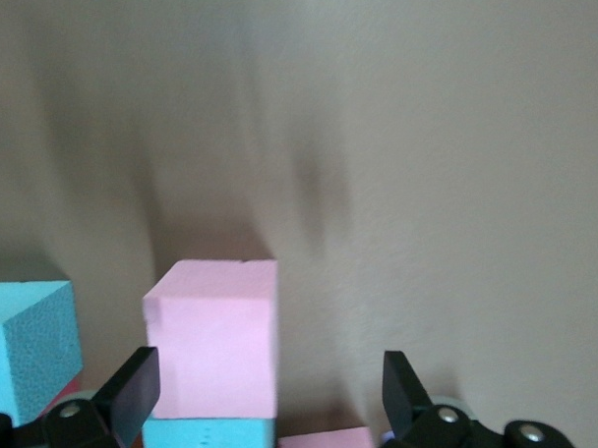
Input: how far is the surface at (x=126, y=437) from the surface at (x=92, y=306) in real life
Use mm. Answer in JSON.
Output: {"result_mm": 134}
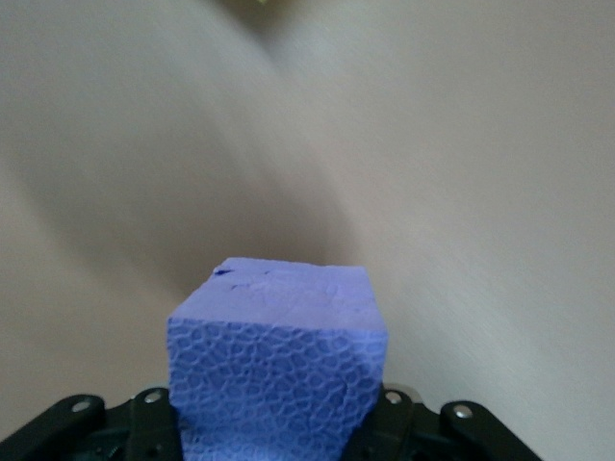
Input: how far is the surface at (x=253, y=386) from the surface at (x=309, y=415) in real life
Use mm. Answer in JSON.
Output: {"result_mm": 17}
